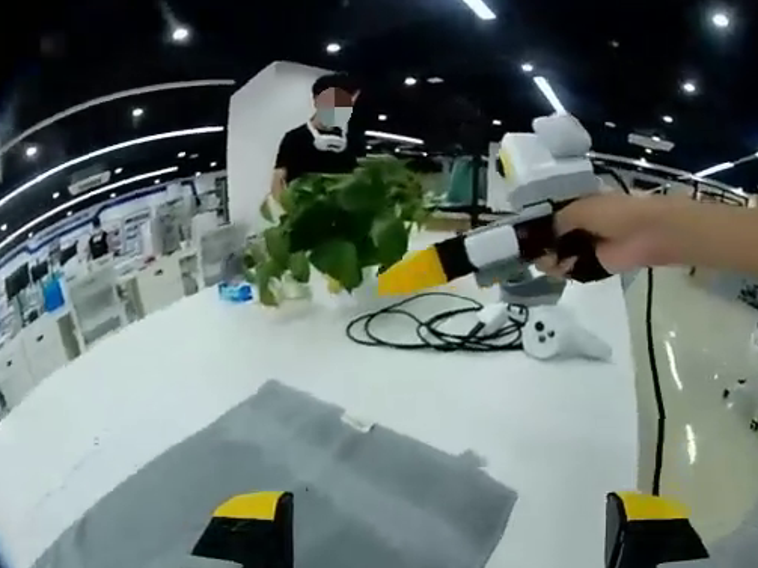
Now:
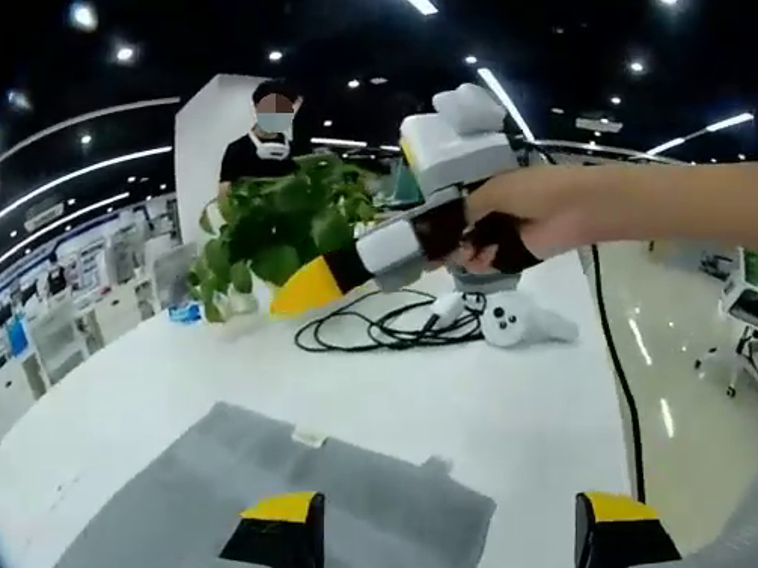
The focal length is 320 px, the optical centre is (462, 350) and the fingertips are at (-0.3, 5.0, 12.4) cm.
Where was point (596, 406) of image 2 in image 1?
[621, 423]
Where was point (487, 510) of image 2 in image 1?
[510, 501]
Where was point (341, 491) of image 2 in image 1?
[382, 472]
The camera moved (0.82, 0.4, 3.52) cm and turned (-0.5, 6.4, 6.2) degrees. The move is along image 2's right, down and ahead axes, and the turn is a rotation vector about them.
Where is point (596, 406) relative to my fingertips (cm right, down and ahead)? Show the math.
Same point in image 1: (621, 423)
Lens distortion: too large to triangulate
Depth ≈ 32.2 cm
Right of the camera ≈ 14.5 cm
Down from the camera ≈ 6.0 cm
Offset = (right, down, depth) - fingertips = (14.5, 6.0, 32.2) - (-0.3, 5.0, 12.4) = (14.8, 1.0, 19.8) cm
Between the fingers? no
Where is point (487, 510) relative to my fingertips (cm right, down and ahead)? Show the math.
Same point in image 1: (510, 501)
Lens distortion: large, but it mostly cancels out here
With the camera's turn undone = (510, 501) rotated by (0.5, -6.4, -6.2) degrees = (489, 492)
Disparity in y = 492 - 510 = -18 px
Pixels from centre = 492 - 350 = 142 px
Depth = (focal length * move down - pixels from centre * move ahead) / disparity = (320 * 0.4 - 142 * 3.52) / (-18) = (128 - 499.84) / (-18) = -371.84 / (-18) = 20.7 cm
Right of the camera ≈ 1.8 cm
Down from the camera ≈ 11.4 cm
Offset = (right, down, depth) - fingertips = (1.8, 11.4, 20.7) - (-0.3, 5.0, 12.4) = (2.1, 6.4, 8.3) cm
Between the fingers? no
